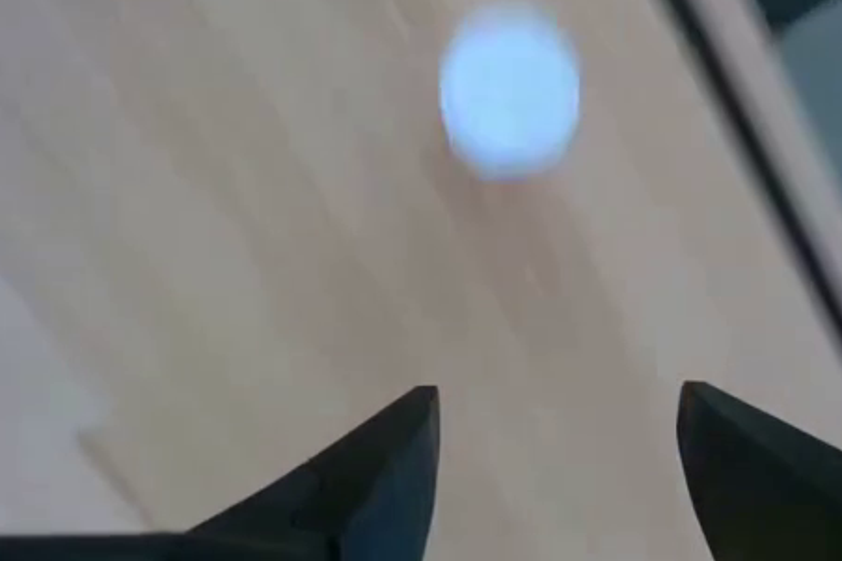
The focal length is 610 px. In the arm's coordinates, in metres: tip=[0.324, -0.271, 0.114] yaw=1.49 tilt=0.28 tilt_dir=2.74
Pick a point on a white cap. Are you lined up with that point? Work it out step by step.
White cap: pixel (507, 68)
Where the gripper would land: (519, 343)
Offset right in the picture ≈ -0.010 m
Offset up in the picture ≈ 0.061 m
Picture right, in the arm's axes = (cos(yaw), sin(yaw)) = (cos(1.49), sin(1.49)) = (0.081, 0.997)
Picture up, in the arm's axes = (-sin(yaw), cos(yaw)) = (-0.997, 0.081)
Move = offset right * picture right + offset up * picture up = -0.010 * (0.081, 0.997) + 0.061 * (-0.997, 0.081) = (-0.062, -0.005) m
New position = tip + move = (0.324, -0.271) + (-0.062, -0.005) = (0.262, -0.276) m
Length of the move = sqrt((-0.062)^2 + (-0.005)^2) = 0.062 m
Lined up (within 0.02 m)? 0.062 >= 0.02, so no
